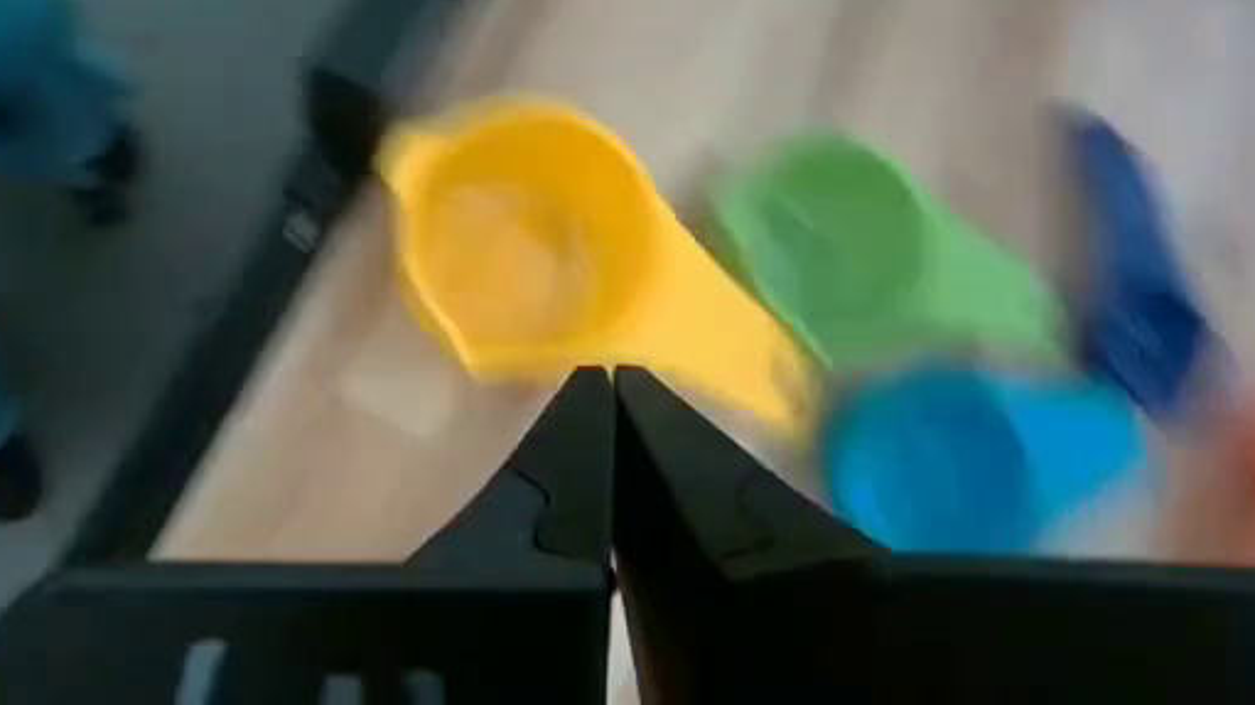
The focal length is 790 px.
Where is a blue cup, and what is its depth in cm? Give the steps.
Location: (968, 450)
Edges: (823, 459), (1143, 459)
Size in pixels = 1143 − 823 = 320 px
Physical size ≈ 11.3 cm
Depth = focal length × physical size ÷ size in pixels = 790 × 11.3 ÷ 320 = 27.9 cm
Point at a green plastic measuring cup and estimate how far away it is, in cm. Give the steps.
Location: (892, 286)
Edges: (820, 360), (940, 204)
Size in pixels = √((940 − 820)² + (360 − 204)²) = 197 px
Physical size ≈ 6.8 cm
Depth = focal length × physical size ÷ size in pixels = 790 × 6.8 ÷ 197 = 27.3 cm
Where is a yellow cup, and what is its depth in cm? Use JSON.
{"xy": [558, 276], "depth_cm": 25.4}
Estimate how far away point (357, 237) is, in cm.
25.0
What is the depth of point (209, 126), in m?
0.744
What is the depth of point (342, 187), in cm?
24.8
